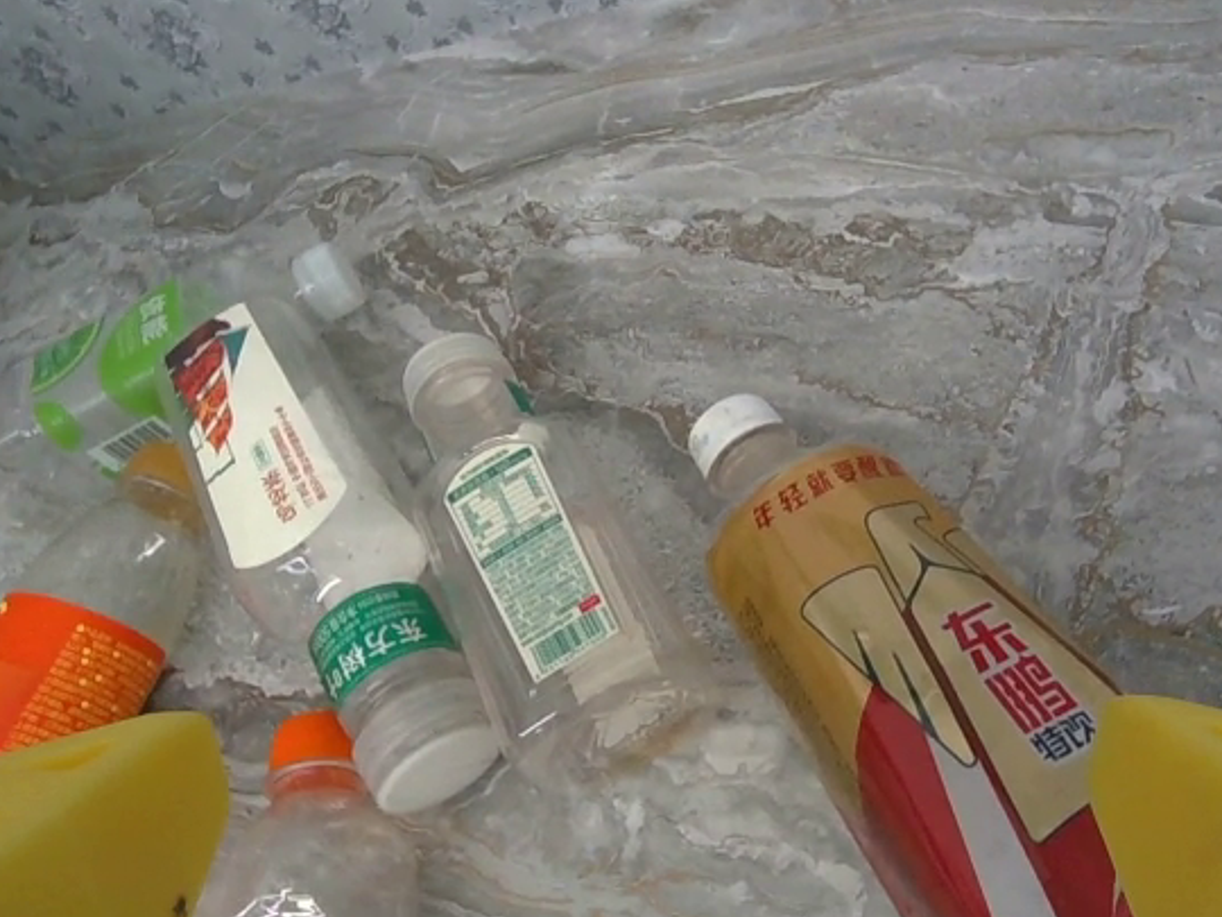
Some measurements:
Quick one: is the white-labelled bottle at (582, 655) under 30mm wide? Nope.
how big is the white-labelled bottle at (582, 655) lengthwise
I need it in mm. 158
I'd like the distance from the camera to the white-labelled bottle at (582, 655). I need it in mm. 227
